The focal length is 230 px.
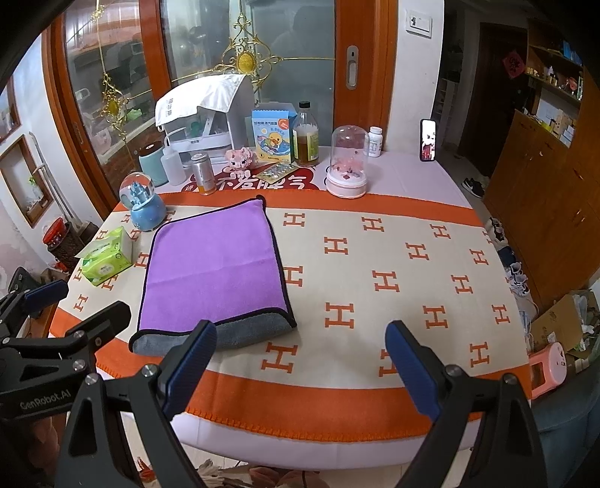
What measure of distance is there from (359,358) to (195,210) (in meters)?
0.51

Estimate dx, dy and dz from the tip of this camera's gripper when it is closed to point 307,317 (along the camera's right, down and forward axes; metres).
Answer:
(0.010, 0.060, 0.232)

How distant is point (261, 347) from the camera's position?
0.33m

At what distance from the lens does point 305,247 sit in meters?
0.46

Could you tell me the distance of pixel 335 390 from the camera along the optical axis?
0.937 feet

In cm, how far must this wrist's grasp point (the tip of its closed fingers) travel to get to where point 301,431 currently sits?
23.4

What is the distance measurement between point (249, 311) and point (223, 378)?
119mm

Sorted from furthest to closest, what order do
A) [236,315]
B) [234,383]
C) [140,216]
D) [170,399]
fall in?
[140,216] → [236,315] → [234,383] → [170,399]

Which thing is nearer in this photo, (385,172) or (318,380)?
(318,380)

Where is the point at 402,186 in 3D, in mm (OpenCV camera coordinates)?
(295, -208, 595)

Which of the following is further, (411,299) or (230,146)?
(230,146)

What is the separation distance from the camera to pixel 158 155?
1.882 ft

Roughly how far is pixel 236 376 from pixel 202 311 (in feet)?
0.42

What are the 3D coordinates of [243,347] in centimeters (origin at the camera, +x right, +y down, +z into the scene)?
(-9.0, 13.8, 33.0)

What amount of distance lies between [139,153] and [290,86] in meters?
0.57

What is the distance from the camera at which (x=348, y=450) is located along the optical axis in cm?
22.7

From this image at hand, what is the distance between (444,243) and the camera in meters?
0.45

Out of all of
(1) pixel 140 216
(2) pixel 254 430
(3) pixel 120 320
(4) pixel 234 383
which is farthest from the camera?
(1) pixel 140 216

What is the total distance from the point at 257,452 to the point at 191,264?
365mm

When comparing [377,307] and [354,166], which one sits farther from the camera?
[354,166]

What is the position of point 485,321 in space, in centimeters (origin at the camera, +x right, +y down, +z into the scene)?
(35.9, 12.3, 32.7)

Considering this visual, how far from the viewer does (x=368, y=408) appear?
26.4cm

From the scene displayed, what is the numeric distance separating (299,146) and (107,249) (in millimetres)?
579

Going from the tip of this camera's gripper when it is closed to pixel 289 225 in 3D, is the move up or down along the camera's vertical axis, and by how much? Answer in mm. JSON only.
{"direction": "up", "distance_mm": 107}

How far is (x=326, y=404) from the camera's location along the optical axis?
0.27 metres

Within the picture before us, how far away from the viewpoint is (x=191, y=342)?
94 millimetres

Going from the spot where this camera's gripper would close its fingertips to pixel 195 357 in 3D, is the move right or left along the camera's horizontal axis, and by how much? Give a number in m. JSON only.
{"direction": "left", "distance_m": 0.050}
